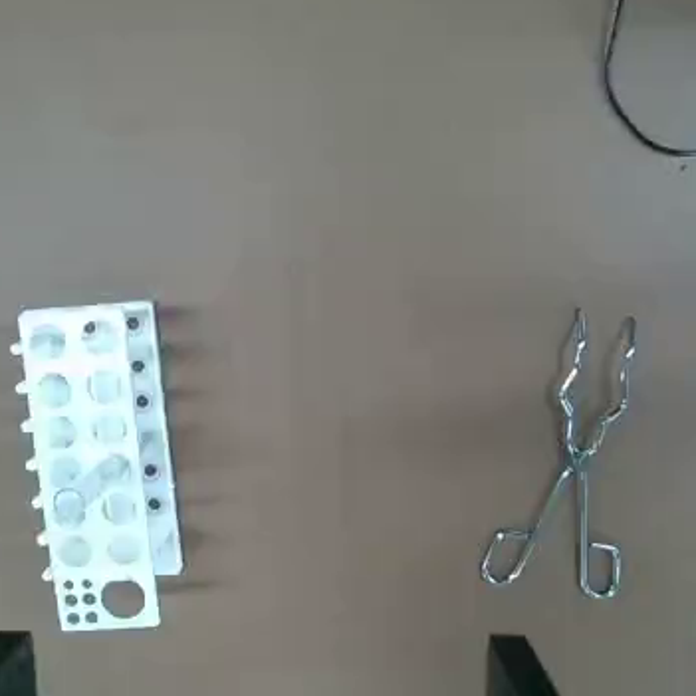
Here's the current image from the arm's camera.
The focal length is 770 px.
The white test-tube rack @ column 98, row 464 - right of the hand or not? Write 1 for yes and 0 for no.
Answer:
0
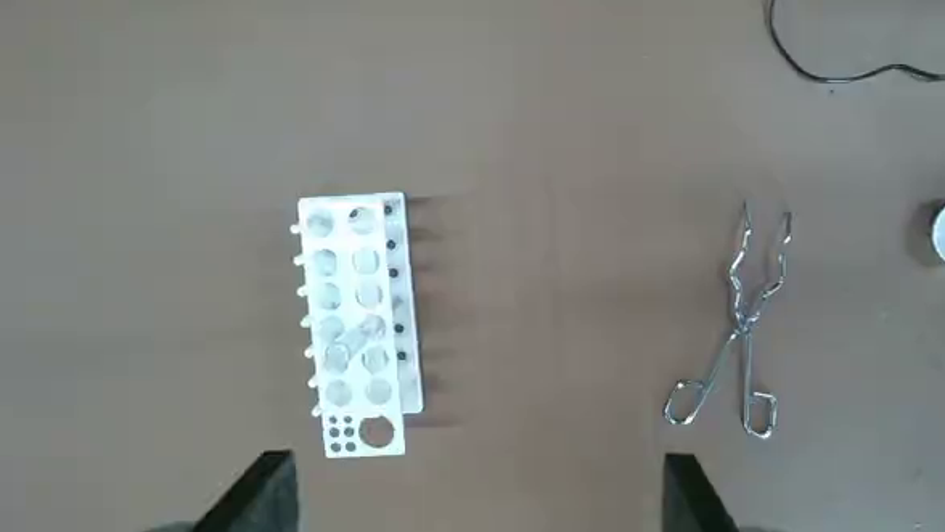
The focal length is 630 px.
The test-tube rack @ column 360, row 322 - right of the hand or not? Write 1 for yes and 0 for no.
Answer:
0
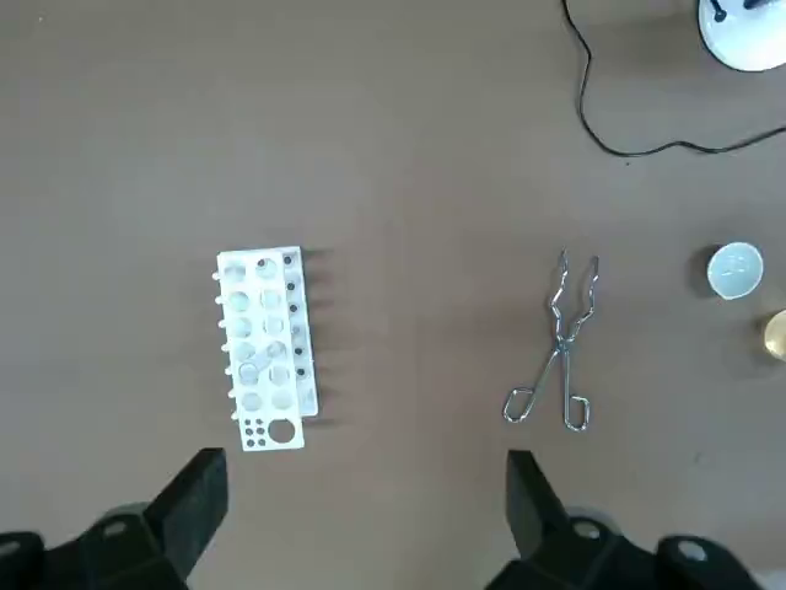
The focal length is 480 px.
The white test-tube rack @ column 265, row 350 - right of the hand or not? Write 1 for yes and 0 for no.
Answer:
0
